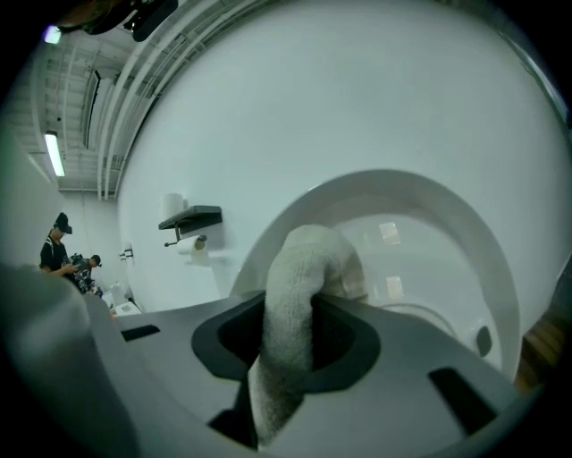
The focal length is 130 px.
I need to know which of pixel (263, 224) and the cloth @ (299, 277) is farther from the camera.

pixel (263, 224)

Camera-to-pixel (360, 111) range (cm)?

23.2 centimeters

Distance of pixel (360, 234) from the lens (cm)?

14.0 centimeters

